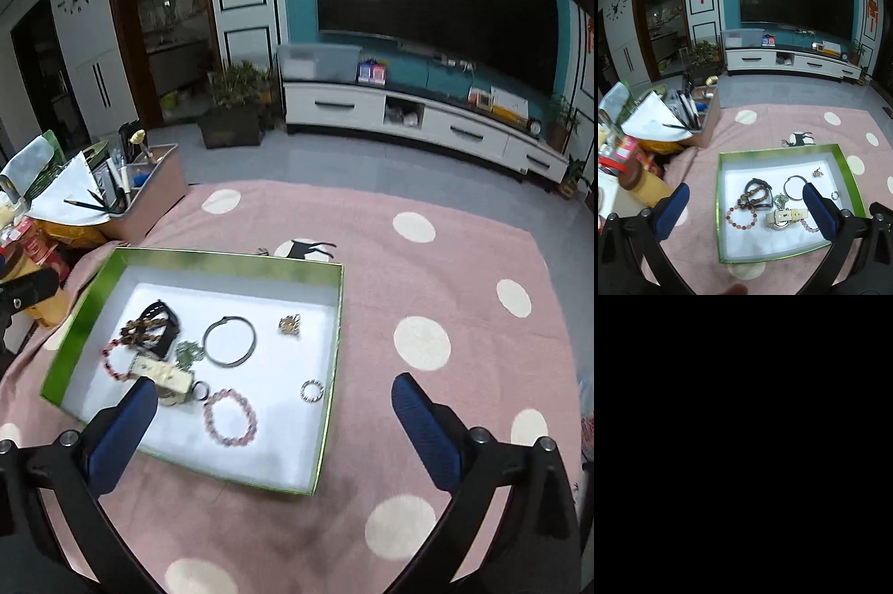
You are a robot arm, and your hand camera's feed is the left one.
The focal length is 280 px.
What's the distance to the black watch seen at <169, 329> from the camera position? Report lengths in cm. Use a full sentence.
The z-distance from the camera to the black watch seen at <169, 329> is 28.7 cm.
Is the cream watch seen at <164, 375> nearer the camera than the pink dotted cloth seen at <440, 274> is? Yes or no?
yes
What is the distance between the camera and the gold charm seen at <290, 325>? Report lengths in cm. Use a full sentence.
The gold charm seen at <290, 325> lies at roughly 30.8 cm from the camera.
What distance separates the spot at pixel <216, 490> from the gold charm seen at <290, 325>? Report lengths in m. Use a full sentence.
The spot at pixel <216, 490> and the gold charm seen at <290, 325> sit about 0.191 m from each other.
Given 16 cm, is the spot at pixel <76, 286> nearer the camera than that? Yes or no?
no
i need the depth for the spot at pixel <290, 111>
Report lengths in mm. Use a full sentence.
The spot at pixel <290, 111> is at a depth of 1462 mm.
